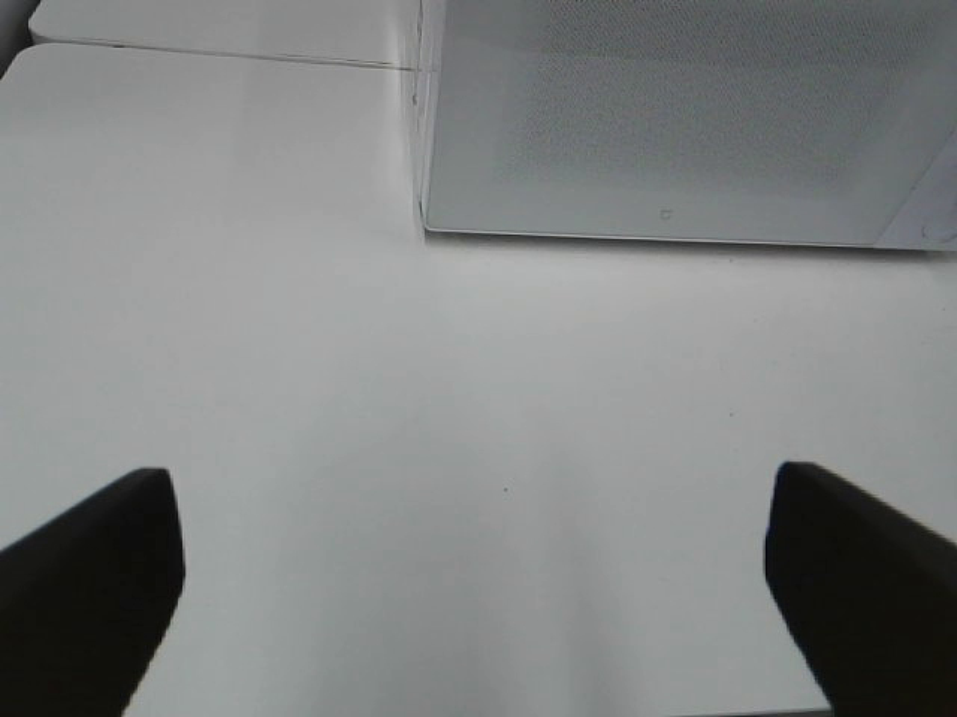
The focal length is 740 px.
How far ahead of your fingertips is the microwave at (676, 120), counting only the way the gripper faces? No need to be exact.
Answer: About 15in
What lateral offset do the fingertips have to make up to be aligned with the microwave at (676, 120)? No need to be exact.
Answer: 5in right
